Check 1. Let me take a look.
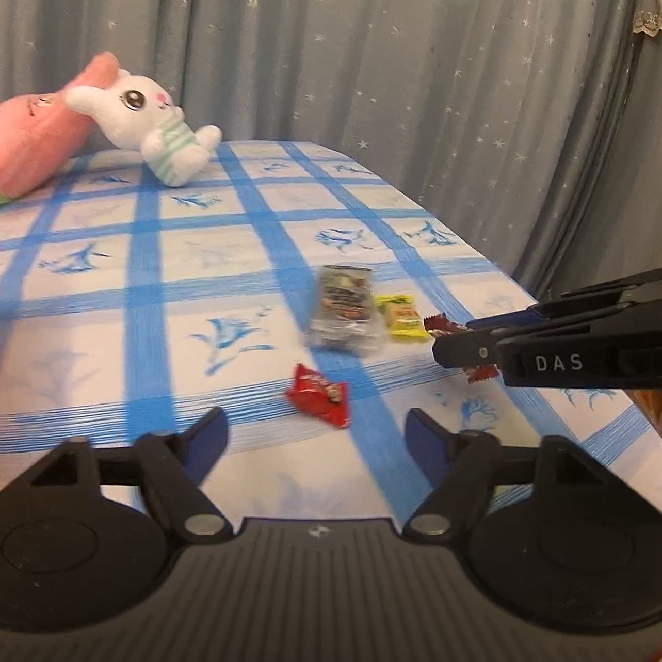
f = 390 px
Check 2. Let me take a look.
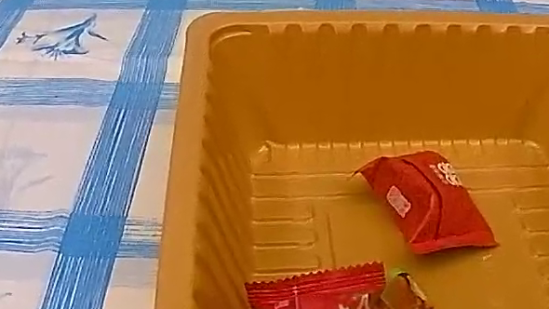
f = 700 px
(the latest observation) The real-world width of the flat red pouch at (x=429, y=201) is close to 36 mm.
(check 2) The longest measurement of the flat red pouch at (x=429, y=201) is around 53 mm.
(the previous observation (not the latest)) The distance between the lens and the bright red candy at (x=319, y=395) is 205 mm.
